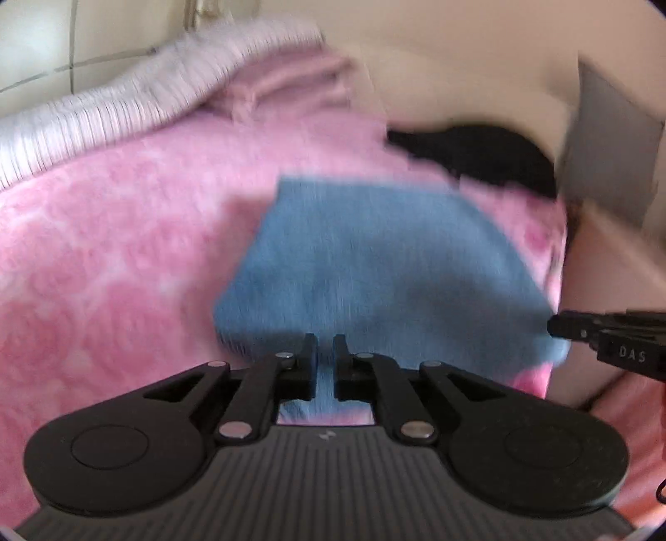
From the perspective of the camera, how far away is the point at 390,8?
840mm

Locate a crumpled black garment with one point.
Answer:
(479, 154)

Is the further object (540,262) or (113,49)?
(113,49)

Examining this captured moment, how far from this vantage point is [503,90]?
2.215 ft

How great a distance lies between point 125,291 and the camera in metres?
0.237

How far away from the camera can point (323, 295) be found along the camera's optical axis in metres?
0.193

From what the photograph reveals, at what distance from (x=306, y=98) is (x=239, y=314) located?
0.846 metres

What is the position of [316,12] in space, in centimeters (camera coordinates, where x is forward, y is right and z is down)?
(101.9, -4.6, -111.3)

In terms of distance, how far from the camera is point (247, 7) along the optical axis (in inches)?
48.54

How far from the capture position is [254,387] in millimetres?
78

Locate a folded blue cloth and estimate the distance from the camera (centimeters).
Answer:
(375,258), 22.2 centimeters

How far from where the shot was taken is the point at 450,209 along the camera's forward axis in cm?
29.0

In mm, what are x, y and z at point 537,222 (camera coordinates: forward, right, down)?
(444, 362, -78)

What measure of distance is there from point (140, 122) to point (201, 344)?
0.620m

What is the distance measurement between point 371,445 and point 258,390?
0.035 m

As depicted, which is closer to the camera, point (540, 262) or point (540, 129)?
point (540, 262)

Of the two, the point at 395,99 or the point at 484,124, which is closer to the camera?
the point at 484,124

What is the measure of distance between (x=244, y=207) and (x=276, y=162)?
0.582ft

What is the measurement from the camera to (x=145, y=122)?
570 millimetres
